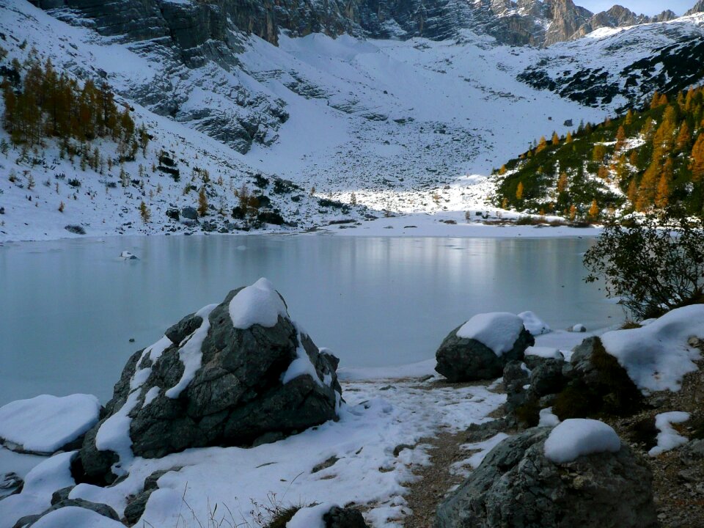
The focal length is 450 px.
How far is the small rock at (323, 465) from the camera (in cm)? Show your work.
Edges: (311, 472), (338, 457)
True size ≈ 34.2 cm
Apparent size = √((338 − 311)² + (472 − 457)²) = 31 px
Distance = focal length × true size ÷ apparent size = 450 × 34.2 ÷ 31 = 496.5 cm
